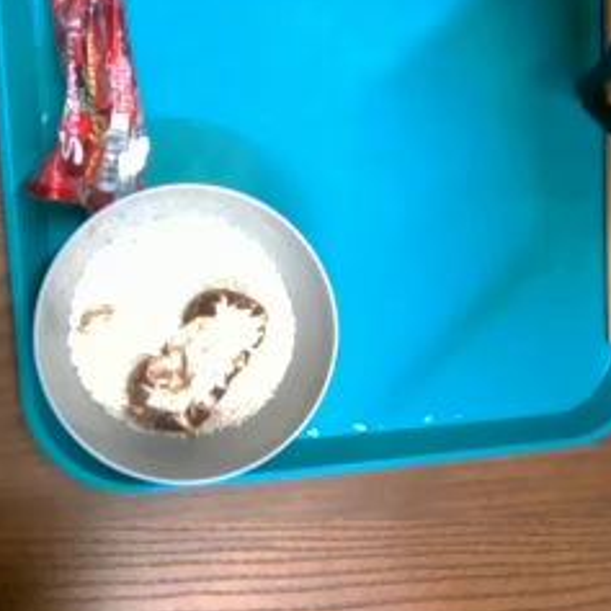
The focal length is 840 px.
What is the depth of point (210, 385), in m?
0.353
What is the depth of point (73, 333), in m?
0.349
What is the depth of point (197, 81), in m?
0.367
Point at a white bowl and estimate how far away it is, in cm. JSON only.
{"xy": [150, 455], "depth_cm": 34.6}
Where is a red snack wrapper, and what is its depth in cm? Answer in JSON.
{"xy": [91, 168], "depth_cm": 32.8}
